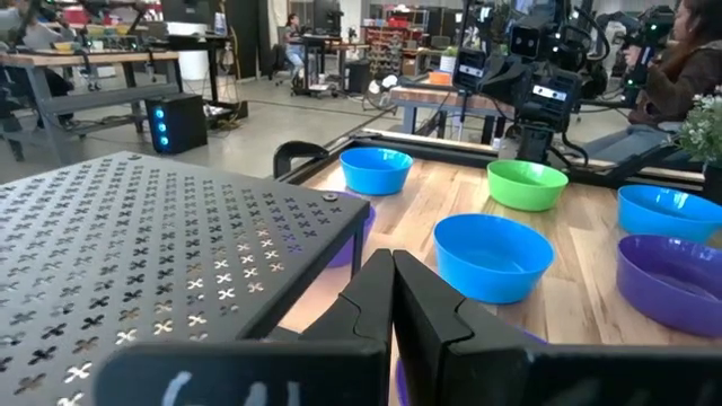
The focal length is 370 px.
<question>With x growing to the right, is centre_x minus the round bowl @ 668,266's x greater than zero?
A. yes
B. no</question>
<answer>B. no</answer>
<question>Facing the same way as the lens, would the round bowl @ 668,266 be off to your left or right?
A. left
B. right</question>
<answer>B. right</answer>
